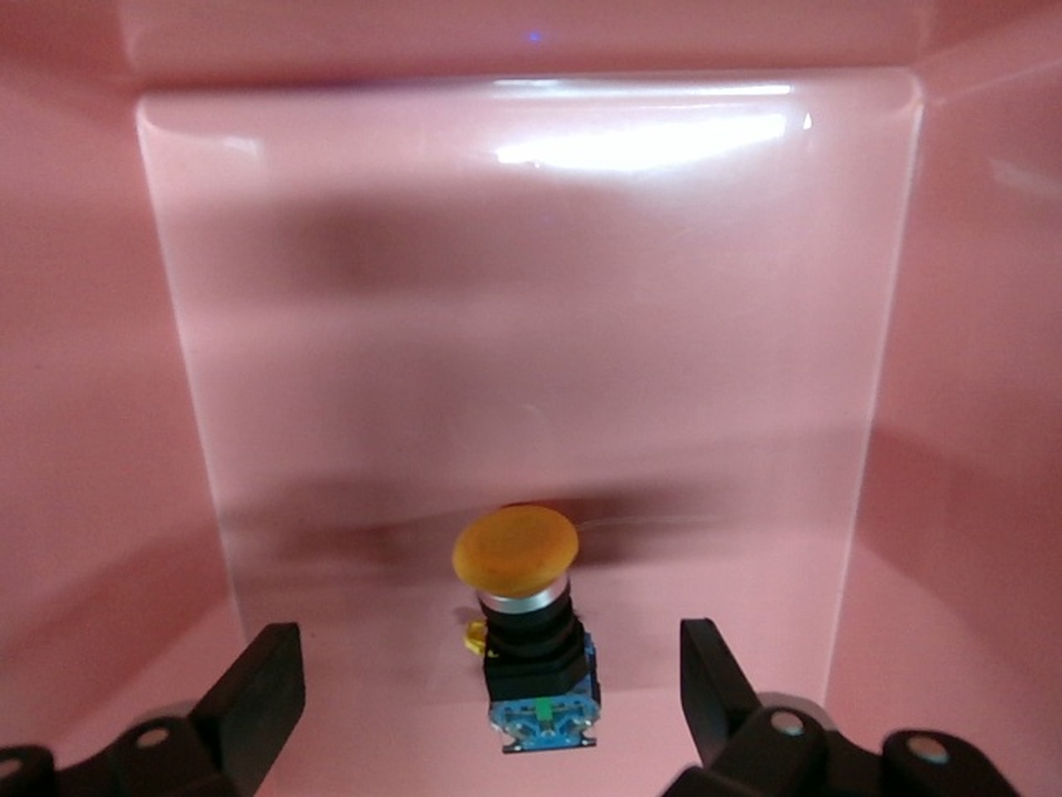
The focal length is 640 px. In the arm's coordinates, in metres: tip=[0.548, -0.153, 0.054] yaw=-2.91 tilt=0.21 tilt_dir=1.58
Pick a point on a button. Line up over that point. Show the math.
Button: pixel (525, 643)
Spot straight below the gripper: (501, 575)
Offset right in the picture ≈ 0.006 m
Offset up in the picture ≈ -0.025 m
Picture right, in the arm's axes = (cos(yaw), sin(yaw)) = (cos(-2.91), sin(-2.91)) = (-0.973, -0.230)
Picture up, in the arm's axes = (-sin(yaw), cos(yaw)) = (0.230, -0.973)
Move = offset right × picture right + offset up × picture up = 0.006 × (-0.973, -0.230) + (-0.025) × (0.230, -0.973) = (-0.012, 0.023) m
Target = tip + move = (0.548, -0.153) + (-0.012, 0.023) = (0.536, -0.130) m
Distance to move = √((-0.012)² + 0.023²) = 0.026 m
Lined up before moving (within 0.02 m)? 0.026 ≥ 0.02, so no
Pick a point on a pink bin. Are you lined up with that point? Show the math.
Pink bin: pixel (533, 301)
Spot straight below the gripper: (501, 575)
Offset right in the picture ≈ 0.010 m
Offset up in the picture ≈ 0.076 m
Picture right, in the arm's axes = (cos(yaw), sin(yaw)) = (cos(-2.91), sin(-2.91)) = (-0.973, -0.230)
Picture up, in the arm's axes = (-sin(yaw), cos(yaw)) = (0.230, -0.973)
Move = offset right × picture right + offset up × picture up = 0.010 × (-0.973, -0.230) + 0.076 × (0.230, -0.973) = (0.008, -0.076) m
Target = tip + move = (0.548, -0.153) + (0.008, -0.076) = (0.556, -0.229) m
Distance to move = √(0.008² + (-0.076)²) = 0.076 m
Lined up (within 0.02 m)? 0.076 ≥ 0.02, so no
